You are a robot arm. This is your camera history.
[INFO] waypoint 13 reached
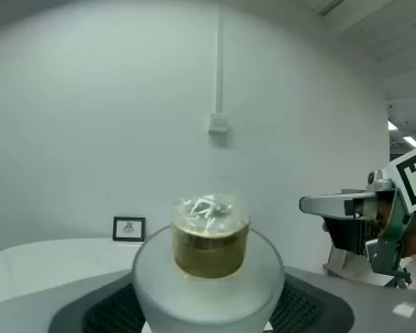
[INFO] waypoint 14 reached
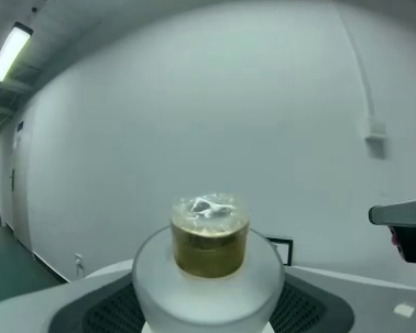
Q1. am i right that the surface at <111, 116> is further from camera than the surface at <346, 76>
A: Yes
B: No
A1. A: Yes

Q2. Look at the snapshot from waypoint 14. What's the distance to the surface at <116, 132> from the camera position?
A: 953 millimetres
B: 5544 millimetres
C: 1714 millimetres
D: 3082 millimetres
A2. A: 953 millimetres

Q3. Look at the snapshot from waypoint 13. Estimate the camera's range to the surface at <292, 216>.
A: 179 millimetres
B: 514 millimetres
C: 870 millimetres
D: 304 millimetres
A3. C: 870 millimetres

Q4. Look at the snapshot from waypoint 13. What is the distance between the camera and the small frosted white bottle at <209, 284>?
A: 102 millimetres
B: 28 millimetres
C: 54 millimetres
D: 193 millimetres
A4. C: 54 millimetres

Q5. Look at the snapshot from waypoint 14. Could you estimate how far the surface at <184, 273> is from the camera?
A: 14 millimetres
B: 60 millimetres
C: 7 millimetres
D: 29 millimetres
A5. B: 60 millimetres

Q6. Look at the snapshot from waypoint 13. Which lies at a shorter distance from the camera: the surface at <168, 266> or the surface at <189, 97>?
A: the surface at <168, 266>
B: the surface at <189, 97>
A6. A: the surface at <168, 266>

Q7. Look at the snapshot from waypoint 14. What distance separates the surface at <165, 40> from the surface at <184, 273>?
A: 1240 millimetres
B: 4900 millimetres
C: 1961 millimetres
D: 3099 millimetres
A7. A: 1240 millimetres

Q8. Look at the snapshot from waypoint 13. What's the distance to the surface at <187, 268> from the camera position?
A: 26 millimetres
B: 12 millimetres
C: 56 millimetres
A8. C: 56 millimetres

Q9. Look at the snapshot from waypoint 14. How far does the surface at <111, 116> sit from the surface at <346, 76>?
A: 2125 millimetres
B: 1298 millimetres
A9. B: 1298 millimetres

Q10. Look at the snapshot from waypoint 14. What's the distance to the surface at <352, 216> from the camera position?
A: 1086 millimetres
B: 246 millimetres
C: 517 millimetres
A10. C: 517 millimetres

